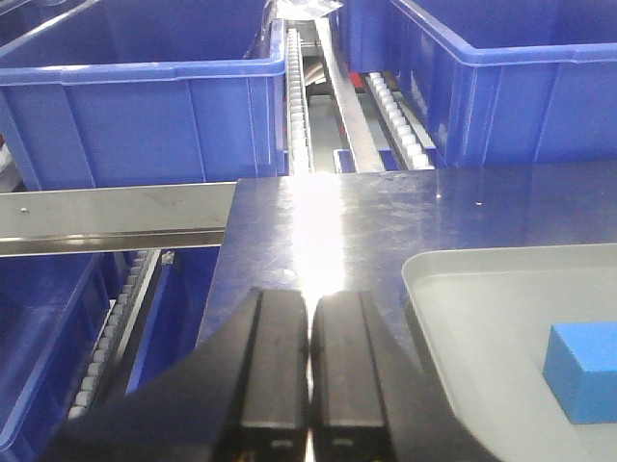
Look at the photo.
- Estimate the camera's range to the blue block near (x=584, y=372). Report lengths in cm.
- ~21.0 centimeters
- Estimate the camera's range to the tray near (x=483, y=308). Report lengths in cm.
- ~33.8 centimeters
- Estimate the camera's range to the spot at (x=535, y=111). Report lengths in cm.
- ~54.5 centimeters
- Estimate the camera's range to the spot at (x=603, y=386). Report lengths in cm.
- ~21.3 centimeters
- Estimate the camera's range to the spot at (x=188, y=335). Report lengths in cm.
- ~115.2 centimeters
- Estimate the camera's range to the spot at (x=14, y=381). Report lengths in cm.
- ~100.0 centimeters
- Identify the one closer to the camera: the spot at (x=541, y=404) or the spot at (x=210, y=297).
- The spot at (x=541, y=404)
